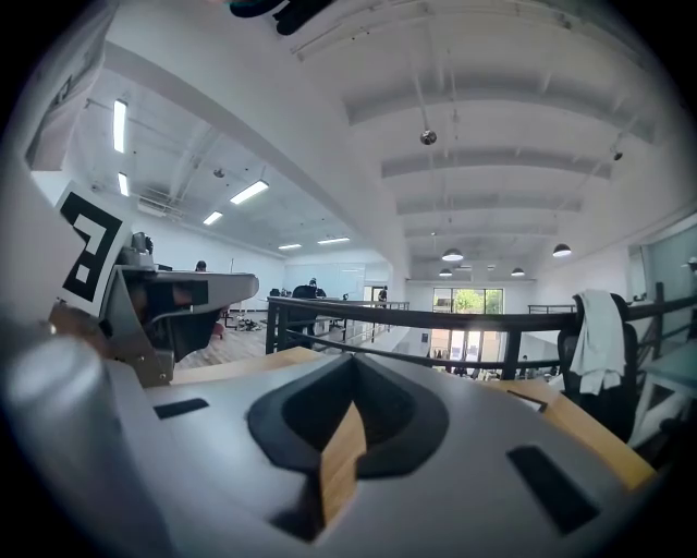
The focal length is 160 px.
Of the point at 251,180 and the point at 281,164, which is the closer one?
the point at 281,164

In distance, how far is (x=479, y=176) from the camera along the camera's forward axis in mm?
2705

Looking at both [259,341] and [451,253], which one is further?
[451,253]

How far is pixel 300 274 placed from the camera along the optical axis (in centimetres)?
614.7

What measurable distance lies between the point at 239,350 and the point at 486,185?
6.108 m

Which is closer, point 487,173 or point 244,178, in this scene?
point 487,173

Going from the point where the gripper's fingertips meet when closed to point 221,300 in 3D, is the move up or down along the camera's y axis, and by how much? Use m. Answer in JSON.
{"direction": "up", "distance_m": 0.030}

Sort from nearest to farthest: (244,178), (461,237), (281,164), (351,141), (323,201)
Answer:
1. (281,164)
2. (323,201)
3. (351,141)
4. (244,178)
5. (461,237)

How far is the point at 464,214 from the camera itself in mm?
3942

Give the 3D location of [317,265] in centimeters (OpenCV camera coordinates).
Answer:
(-134.0, -33.3, 612.0)

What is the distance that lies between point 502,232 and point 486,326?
5.491 meters

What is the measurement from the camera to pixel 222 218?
4.642 meters

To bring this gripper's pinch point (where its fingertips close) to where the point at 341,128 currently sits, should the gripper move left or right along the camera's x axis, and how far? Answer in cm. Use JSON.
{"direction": "left", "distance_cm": 15.3}

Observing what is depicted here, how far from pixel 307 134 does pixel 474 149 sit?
2972 millimetres

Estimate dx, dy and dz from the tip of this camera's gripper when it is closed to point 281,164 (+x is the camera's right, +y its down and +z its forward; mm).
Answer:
(-633, -1042, 1136)

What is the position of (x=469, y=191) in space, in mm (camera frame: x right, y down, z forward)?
(2861, -2025, 3253)

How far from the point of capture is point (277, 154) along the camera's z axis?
1.126 meters

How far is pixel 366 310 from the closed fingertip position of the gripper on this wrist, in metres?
0.801

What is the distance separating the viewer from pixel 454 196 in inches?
141.52

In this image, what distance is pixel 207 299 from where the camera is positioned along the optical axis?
0.111m

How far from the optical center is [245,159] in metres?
2.642

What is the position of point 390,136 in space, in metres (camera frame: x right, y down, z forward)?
(0.662, -2.421, 2.354)

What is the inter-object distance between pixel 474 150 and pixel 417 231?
3113 millimetres

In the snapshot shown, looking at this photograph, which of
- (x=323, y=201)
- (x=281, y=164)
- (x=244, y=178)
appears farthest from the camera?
(x=244, y=178)

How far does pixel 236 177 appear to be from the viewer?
3.127 m

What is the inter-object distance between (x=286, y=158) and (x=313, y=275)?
5.054 metres

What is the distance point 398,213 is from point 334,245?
2648 millimetres
